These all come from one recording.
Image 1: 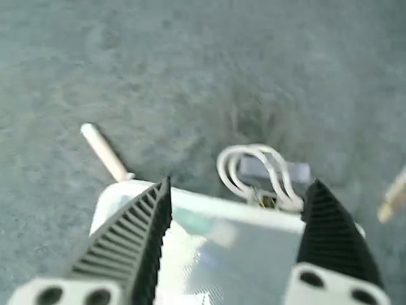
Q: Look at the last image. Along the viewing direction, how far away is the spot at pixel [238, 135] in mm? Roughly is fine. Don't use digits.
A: two hundred sixty-eight millimetres
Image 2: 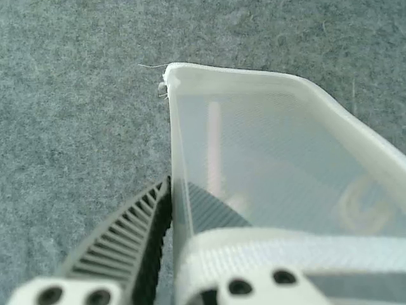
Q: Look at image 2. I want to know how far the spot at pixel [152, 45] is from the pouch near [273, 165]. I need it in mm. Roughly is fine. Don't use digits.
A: one hundred sixty-four millimetres
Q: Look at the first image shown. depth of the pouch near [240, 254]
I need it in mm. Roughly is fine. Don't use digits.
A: two hundred fifty-two millimetres
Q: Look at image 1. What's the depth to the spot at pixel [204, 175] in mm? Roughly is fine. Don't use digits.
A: two hundred sixty-four millimetres
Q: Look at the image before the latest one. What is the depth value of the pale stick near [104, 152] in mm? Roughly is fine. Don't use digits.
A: two hundred sixty millimetres
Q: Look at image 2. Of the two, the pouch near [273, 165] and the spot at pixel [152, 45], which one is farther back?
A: the spot at pixel [152, 45]
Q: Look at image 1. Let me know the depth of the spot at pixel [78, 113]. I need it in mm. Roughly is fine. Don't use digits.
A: two hundred seventy-eight millimetres
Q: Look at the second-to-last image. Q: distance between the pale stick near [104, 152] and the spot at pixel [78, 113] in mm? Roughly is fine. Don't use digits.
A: fifty-three millimetres
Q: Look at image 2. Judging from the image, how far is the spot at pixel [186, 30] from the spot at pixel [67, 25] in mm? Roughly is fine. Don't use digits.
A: one hundred ten millimetres
